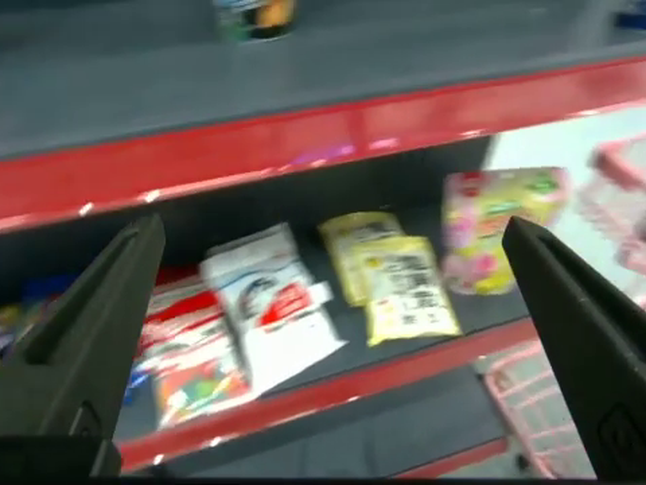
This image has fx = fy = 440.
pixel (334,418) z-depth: 0.947 meters
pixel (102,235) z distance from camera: 0.658 meters
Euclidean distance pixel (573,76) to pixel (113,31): 0.401 meters
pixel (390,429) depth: 0.940 meters
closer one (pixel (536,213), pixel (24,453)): pixel (24,453)
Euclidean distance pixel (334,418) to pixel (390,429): 0.122 meters
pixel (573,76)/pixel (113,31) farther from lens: pixel (113,31)
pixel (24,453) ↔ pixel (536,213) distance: 0.674 meters
